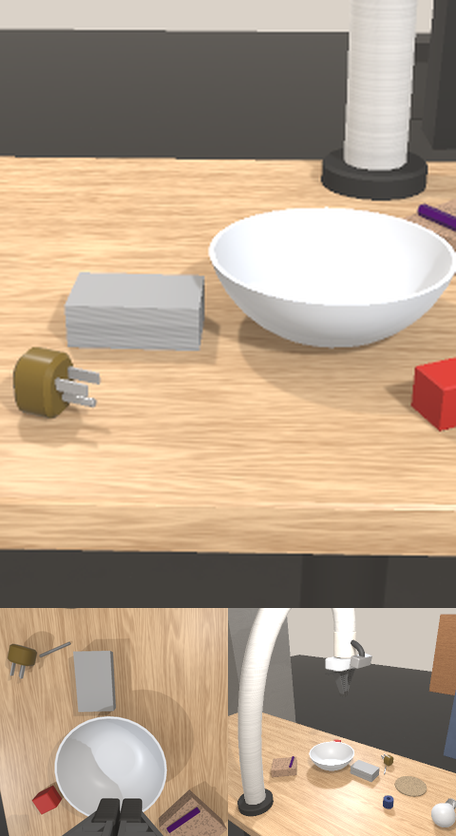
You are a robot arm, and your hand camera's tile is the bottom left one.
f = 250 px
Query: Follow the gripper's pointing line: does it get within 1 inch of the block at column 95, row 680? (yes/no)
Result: No
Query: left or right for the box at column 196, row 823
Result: Right
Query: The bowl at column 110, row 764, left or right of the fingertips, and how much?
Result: Left by 4.8 centimetres
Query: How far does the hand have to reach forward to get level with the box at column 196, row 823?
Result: Approx. 24.5 centimetres
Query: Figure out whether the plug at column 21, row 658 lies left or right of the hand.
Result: Left
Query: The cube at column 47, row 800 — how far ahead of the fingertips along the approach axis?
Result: Approx. 24.3 centimetres
